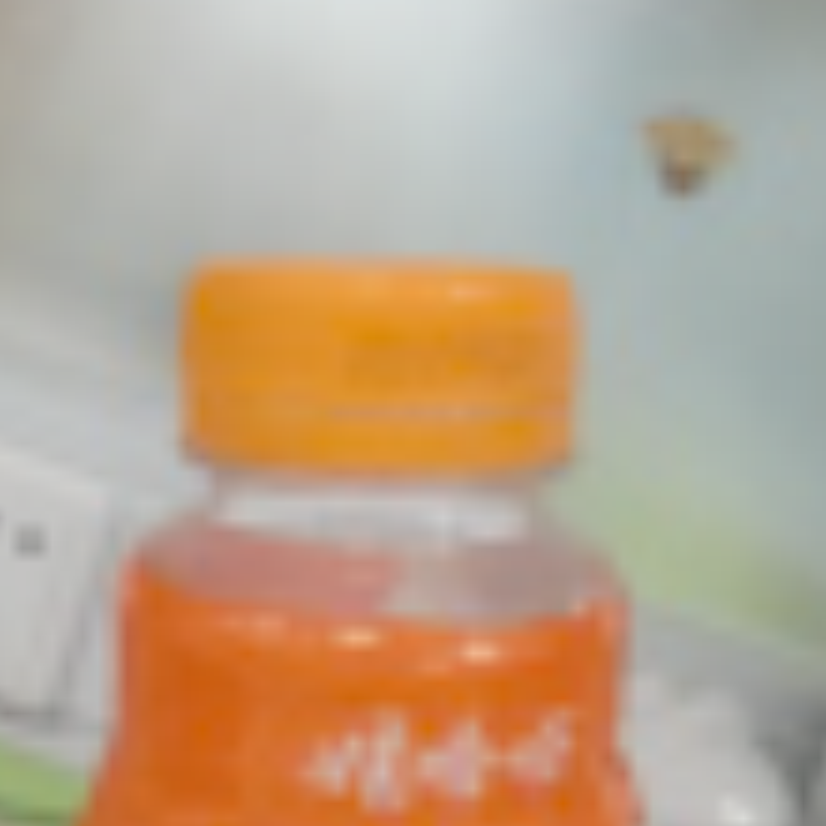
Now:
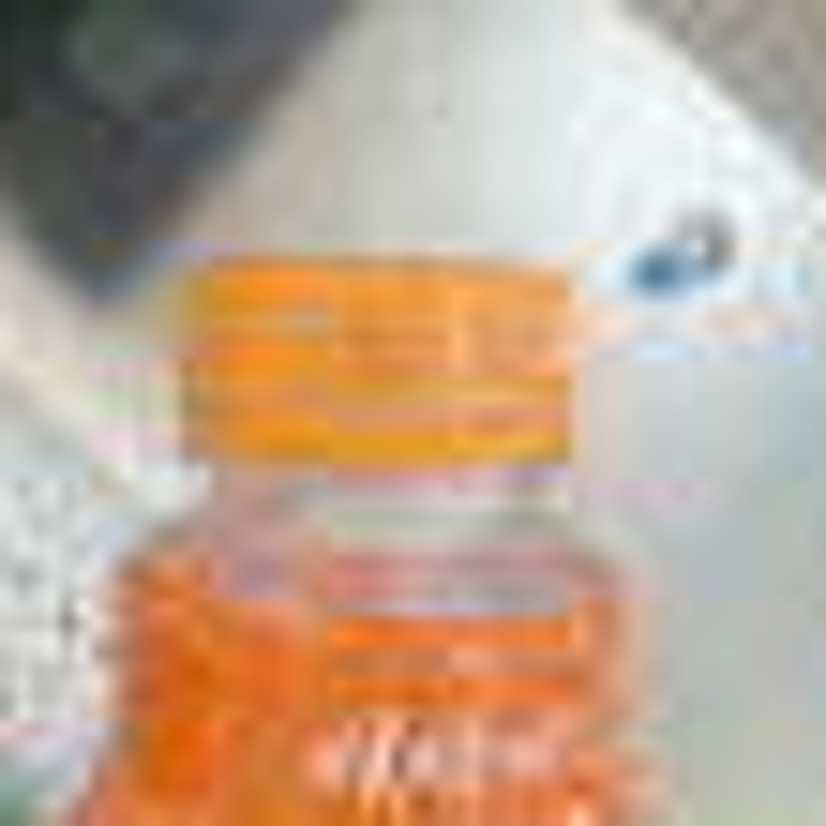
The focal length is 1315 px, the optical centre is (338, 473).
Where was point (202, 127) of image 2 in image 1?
out of view
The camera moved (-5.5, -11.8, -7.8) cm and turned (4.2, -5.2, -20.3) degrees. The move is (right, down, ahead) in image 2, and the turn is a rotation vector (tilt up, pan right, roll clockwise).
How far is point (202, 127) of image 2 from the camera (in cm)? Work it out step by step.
Same point in image 1: out of view, so can't triangulate
Depth ≈ 47.0 cm
